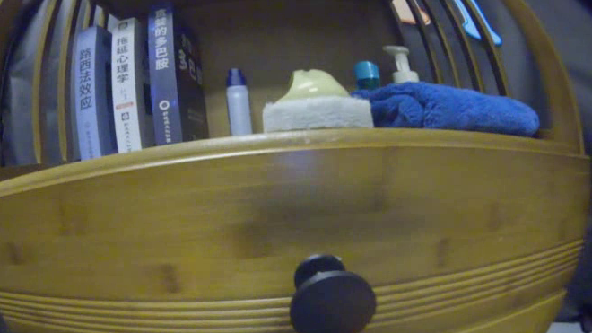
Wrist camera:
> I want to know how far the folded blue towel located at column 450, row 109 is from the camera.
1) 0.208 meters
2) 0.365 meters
1
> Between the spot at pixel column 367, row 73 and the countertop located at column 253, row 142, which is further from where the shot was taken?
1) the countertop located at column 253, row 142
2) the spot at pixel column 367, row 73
2
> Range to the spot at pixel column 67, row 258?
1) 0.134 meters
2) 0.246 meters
1
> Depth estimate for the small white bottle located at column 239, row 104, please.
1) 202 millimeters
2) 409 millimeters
2
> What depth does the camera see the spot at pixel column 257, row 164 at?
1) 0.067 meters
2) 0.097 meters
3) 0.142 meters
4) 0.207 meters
3
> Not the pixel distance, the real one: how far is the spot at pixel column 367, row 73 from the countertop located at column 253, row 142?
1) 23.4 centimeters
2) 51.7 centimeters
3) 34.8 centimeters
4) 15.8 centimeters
3
